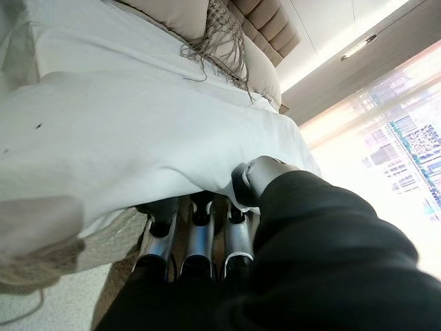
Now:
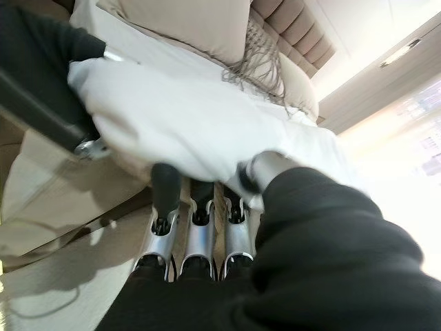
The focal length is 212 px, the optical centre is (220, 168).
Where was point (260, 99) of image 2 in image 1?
[222, 81]
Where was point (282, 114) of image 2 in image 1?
[244, 98]
